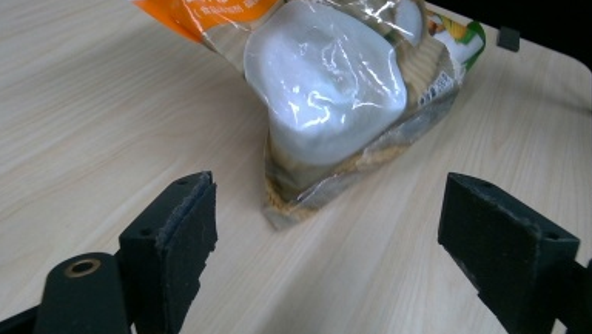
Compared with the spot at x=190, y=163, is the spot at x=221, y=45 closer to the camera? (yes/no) yes
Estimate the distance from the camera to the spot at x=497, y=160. 22.7 centimetres
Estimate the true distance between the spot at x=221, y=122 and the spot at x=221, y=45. 7.1 centimetres
